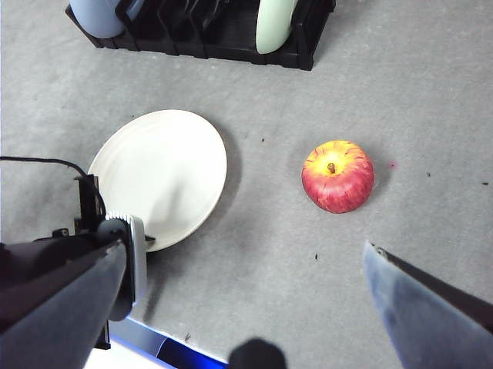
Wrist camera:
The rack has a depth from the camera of 0.528 m.
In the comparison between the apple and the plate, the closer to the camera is the apple.
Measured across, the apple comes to 0.072 m.
